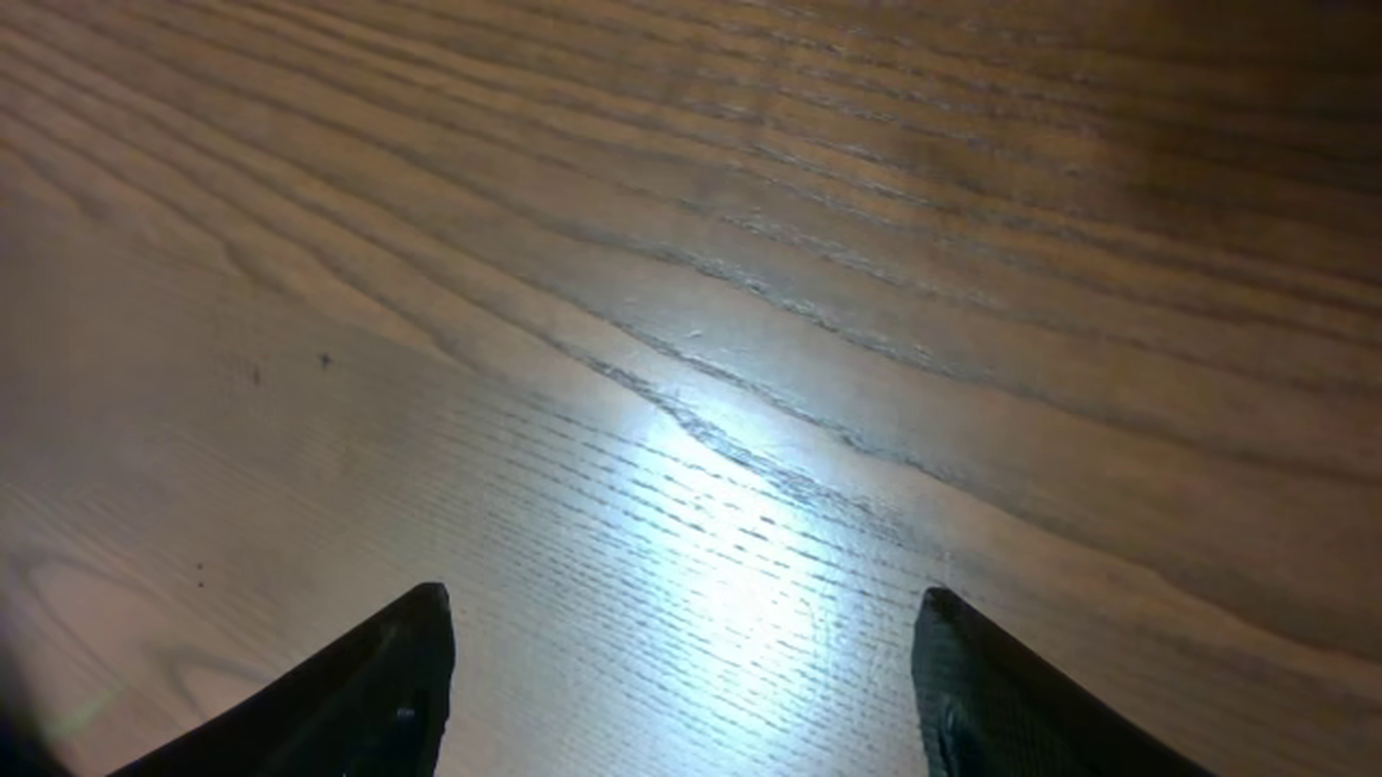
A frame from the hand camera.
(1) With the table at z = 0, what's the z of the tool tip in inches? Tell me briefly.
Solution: I'd estimate 3.8 in.
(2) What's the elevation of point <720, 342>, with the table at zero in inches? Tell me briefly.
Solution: Its height is 0.0 in.
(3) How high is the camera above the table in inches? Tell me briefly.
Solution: The camera is at 6.7 in.
